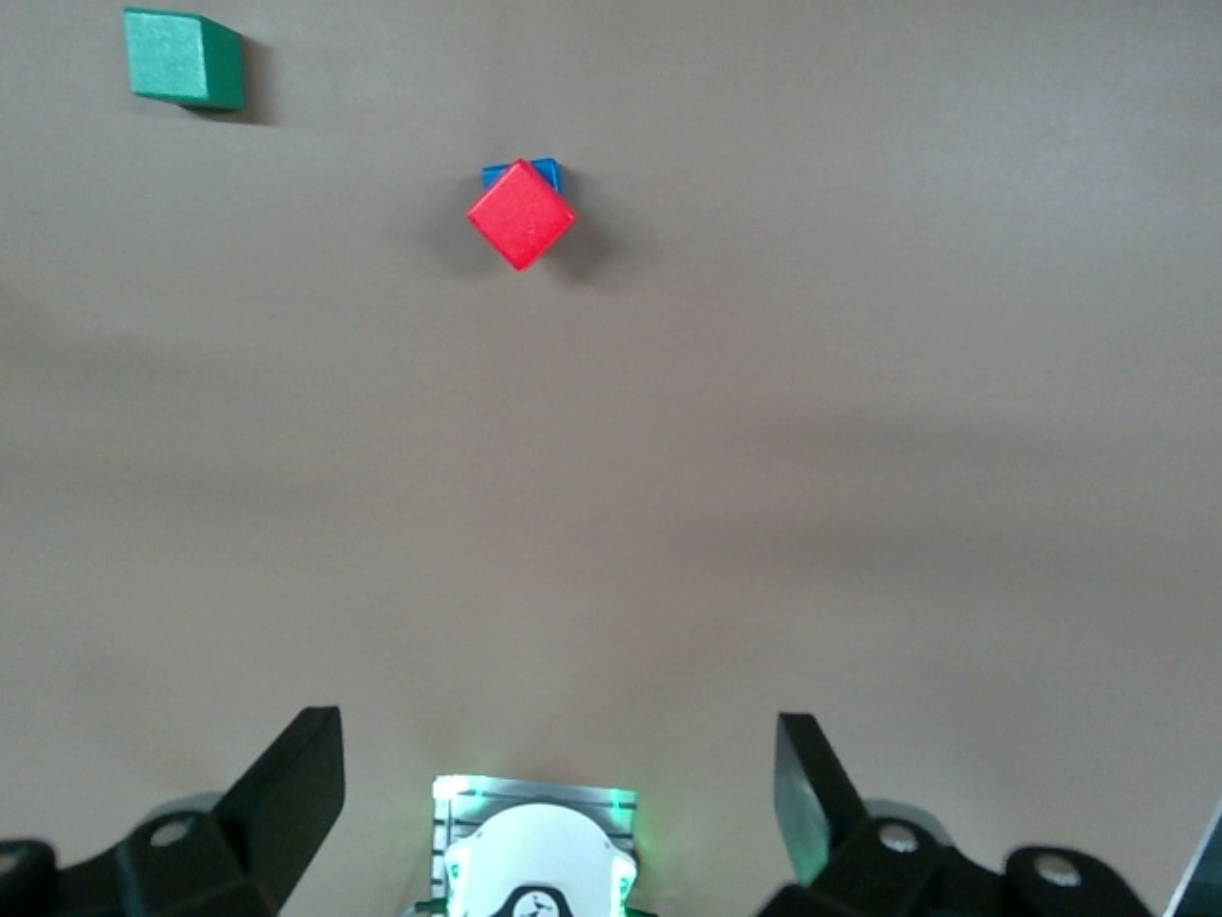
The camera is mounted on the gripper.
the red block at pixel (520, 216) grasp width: 0.051 meters
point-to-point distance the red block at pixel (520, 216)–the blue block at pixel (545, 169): 0.054 meters
